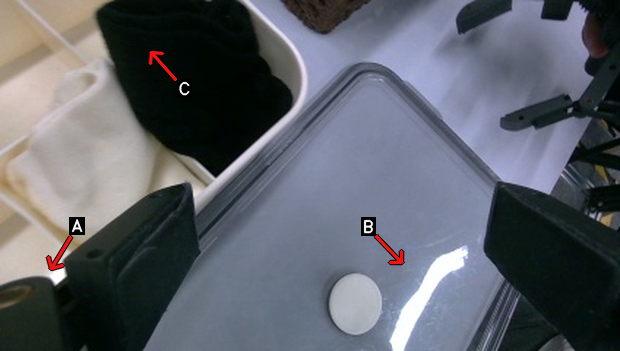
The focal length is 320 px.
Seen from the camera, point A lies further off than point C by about 1.7 in.
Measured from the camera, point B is 8.4 in away.
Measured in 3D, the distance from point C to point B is 7.3 in.
